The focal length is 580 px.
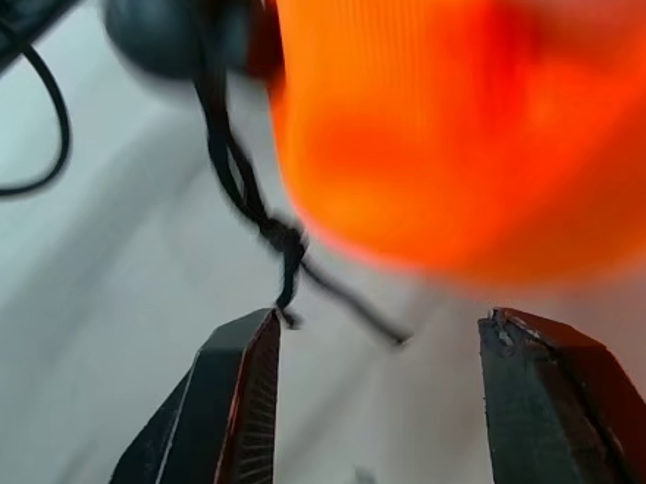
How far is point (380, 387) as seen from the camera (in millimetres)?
135

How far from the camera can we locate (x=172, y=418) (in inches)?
2.67

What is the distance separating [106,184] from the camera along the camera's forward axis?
30.0cm

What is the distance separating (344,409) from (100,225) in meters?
0.189

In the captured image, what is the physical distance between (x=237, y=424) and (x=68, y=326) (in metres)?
0.202

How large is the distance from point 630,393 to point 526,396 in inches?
0.51

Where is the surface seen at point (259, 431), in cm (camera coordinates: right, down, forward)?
(-0.8, 2.5, 7.5)

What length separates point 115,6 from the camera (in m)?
0.126

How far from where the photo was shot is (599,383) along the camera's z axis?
69 mm

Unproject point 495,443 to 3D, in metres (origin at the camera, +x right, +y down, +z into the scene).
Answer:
(0.027, 0.032, 0.088)

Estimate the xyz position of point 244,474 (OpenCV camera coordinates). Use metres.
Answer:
(-0.009, 0.027, 0.065)

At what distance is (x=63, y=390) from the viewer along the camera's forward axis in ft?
0.712

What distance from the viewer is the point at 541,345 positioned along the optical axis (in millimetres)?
77

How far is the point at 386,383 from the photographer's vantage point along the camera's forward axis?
0.135m

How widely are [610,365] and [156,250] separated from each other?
0.203 metres

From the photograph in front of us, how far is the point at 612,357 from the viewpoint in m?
0.073
